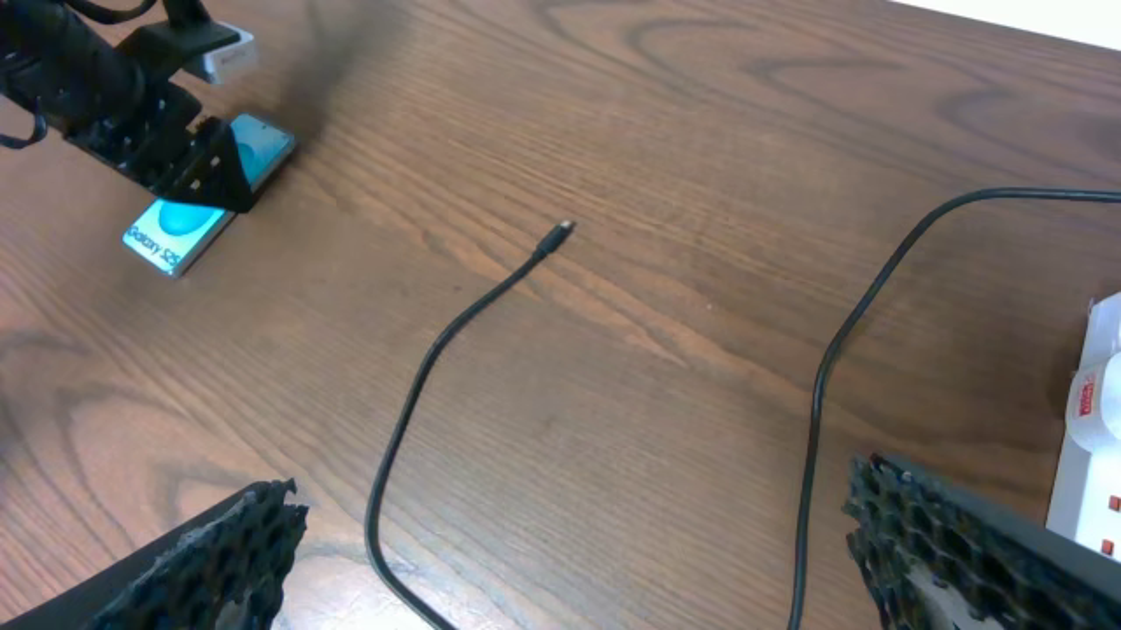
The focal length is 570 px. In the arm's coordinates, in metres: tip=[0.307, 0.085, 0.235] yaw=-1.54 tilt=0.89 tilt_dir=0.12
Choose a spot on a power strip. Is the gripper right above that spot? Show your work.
Power strip: at (1083, 515)
Where the gripper would land: (608, 568)
Offset right in the picture ≈ 0.231 m
Offset up in the picture ≈ 0.022 m
Picture right, in the arm's axes = (cos(yaw), sin(yaw)) = (cos(-1.54), sin(-1.54)) = (0.031, -1.000)
Picture up, in the arm's axes = (-sin(yaw), cos(yaw)) = (1.000, 0.031)
Move = offset right × picture right + offset up × picture up = 0.231 × (0.031, -1.000) + 0.022 × (1.000, 0.031) = (0.029, -0.230) m
Goal = tip + move = (0.307, 0.085) + (0.029, -0.230) = (0.336, -0.145) m
Distance to move = √(0.029² + (-0.230)²) = 0.232 m
Lined up (within 0.02 m)? 0.232 ≥ 0.02, so no
